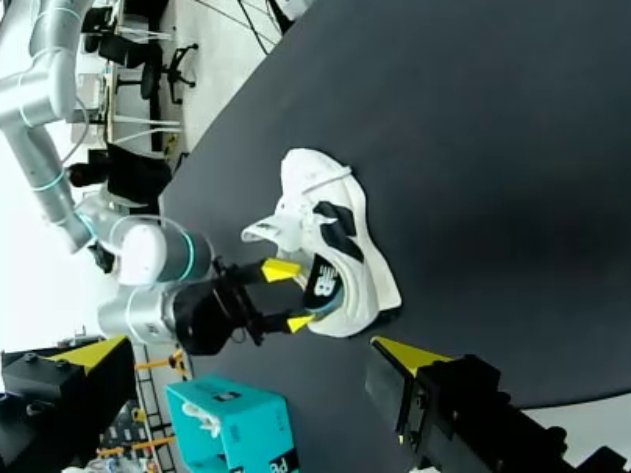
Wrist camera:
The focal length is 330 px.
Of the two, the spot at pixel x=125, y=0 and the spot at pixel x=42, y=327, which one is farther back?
The spot at pixel x=125, y=0
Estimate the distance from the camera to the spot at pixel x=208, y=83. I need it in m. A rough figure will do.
About 2.5 m
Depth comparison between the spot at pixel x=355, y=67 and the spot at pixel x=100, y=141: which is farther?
The spot at pixel x=100, y=141
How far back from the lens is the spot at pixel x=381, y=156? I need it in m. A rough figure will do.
About 0.4 m
